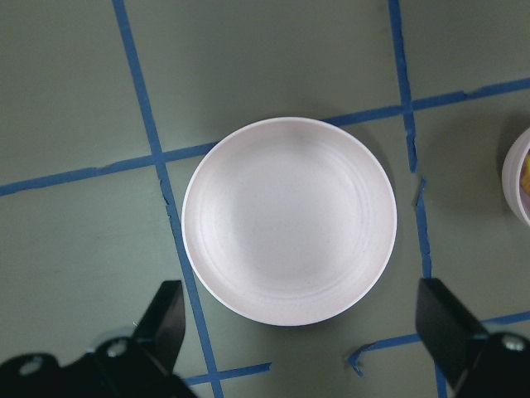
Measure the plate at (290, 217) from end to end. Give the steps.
True size ≈ 19.8 cm
Endpoints: (182, 221), (396, 221)
Apparent size = 396 - 182 = 214 px
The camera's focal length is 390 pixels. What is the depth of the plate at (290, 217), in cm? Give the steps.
Depth = focal length · true size / apparent size = 390 · 19.8 / 214 = 36.1 cm
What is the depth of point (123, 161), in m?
0.372
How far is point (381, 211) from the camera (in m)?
0.365
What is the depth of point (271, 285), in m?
0.391
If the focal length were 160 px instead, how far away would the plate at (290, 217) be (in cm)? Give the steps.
Depth = focal length · true size / apparent size = 160 · 19.8 / 214 = 14.8 cm
